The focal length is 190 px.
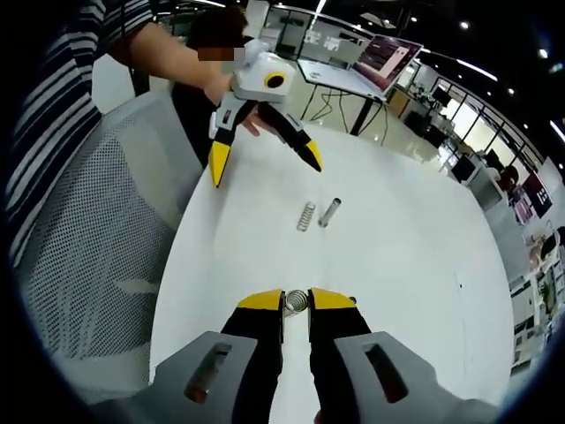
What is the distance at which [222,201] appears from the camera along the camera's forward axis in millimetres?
280

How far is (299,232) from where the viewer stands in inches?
11.01

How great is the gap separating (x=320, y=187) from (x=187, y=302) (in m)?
0.293

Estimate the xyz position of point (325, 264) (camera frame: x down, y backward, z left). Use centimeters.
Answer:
(7.8, -25.6, -5.0)

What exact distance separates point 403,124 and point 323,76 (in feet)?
15.440

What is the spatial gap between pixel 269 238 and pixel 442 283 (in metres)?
0.375

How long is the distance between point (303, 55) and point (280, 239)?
562.2cm

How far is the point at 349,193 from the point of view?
14.29 inches

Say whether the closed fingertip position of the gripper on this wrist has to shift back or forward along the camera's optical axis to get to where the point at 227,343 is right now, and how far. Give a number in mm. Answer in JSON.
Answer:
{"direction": "back", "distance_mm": 75}

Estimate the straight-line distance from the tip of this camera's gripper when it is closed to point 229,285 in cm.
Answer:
11.6

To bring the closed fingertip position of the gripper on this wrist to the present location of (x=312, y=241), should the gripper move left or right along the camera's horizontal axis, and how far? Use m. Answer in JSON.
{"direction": "right", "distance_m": 0.030}

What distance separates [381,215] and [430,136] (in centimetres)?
512.3

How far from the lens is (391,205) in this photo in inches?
14.95

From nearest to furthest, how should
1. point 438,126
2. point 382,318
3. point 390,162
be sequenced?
point 382,318, point 390,162, point 438,126

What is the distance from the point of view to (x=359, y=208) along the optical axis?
344 millimetres

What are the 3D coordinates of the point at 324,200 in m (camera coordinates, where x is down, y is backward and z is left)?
(-0.018, -0.335, -0.062)

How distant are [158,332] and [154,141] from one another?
0.251m

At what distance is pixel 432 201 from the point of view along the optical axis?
17.76 inches

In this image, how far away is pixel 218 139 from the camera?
190 millimetres

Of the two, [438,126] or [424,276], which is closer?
[424,276]

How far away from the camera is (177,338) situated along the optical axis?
0.481ft

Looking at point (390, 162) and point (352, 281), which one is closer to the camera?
point (352, 281)

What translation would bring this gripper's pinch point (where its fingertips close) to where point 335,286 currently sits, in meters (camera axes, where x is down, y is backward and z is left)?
(0.044, -0.112, -0.058)

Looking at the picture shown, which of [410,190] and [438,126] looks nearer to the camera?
[410,190]

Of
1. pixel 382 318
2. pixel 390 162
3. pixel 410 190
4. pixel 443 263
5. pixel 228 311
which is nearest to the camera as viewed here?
pixel 228 311

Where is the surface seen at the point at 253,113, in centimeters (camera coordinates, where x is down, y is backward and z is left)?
(-15.5, -27.0, 5.8)

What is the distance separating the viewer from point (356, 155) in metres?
0.474
